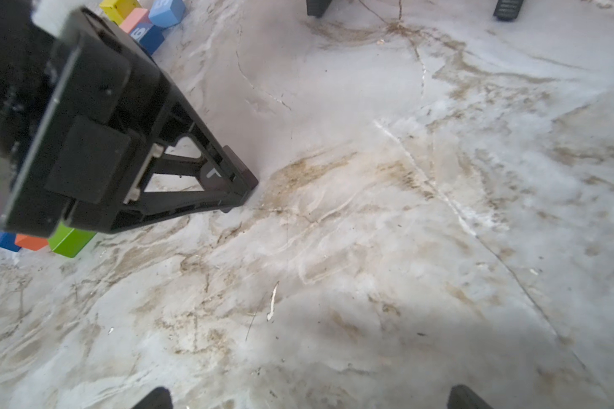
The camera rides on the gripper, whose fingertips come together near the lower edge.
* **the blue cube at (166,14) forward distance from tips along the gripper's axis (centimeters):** 30.2
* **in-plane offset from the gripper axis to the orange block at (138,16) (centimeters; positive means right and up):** [-19.2, 15.4]
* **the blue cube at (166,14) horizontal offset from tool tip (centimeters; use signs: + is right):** -15.5
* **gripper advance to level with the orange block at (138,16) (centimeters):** 31.6
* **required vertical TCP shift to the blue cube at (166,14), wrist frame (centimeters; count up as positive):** 15.3
